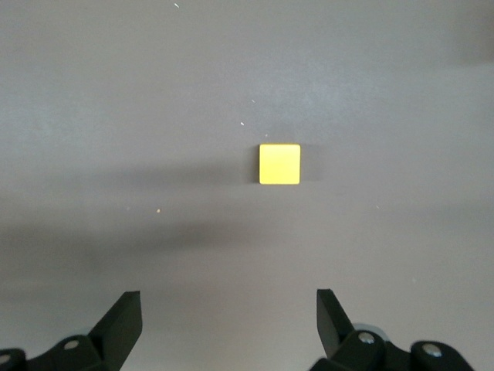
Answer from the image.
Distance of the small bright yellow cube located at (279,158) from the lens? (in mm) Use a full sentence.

The small bright yellow cube located at (279,158) is at a depth of 363 millimeters.

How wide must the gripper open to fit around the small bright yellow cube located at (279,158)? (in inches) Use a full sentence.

The small bright yellow cube located at (279,158) is approximately 1.9 inches in width.

